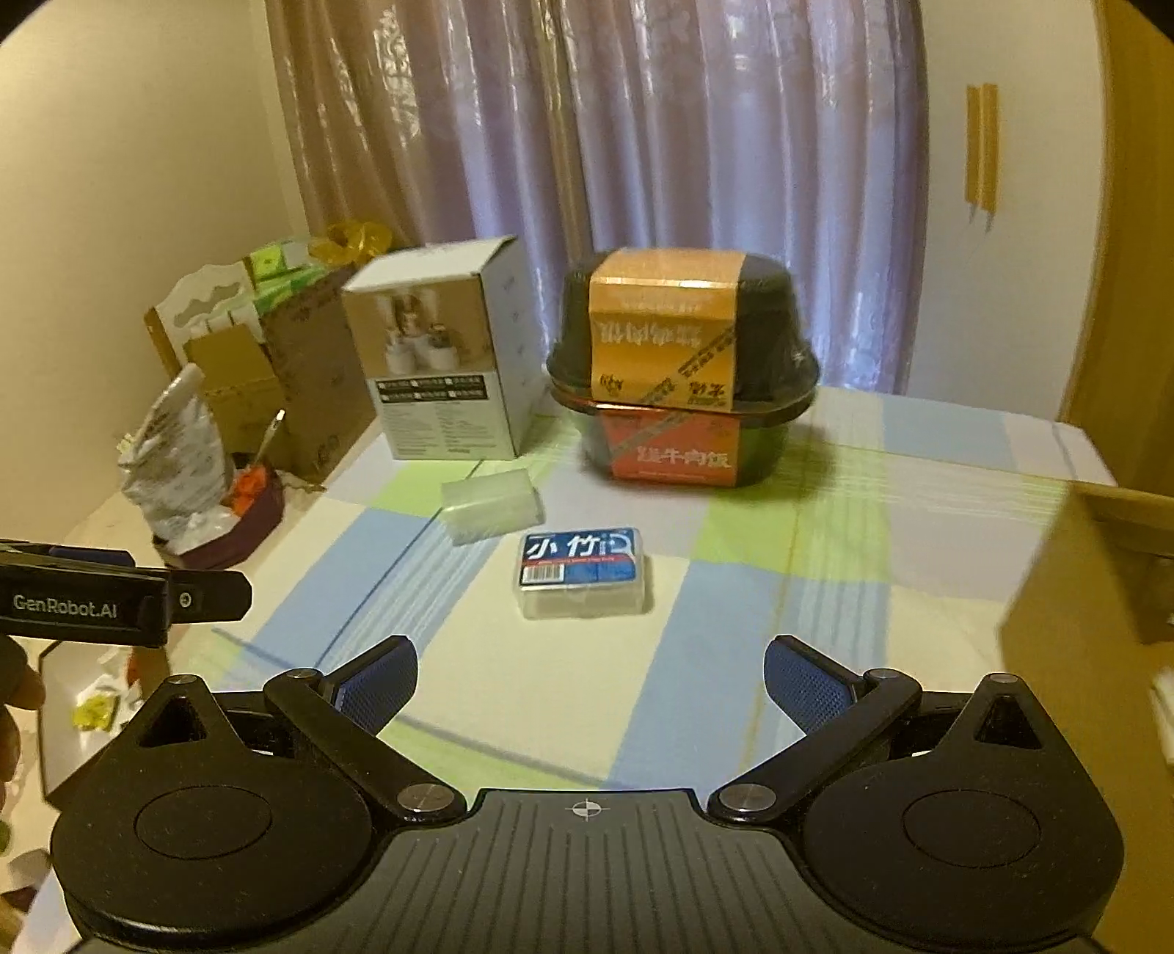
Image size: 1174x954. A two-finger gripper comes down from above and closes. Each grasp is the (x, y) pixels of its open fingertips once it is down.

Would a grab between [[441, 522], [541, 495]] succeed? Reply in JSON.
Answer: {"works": true}

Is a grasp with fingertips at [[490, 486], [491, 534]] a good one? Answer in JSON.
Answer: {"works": true}

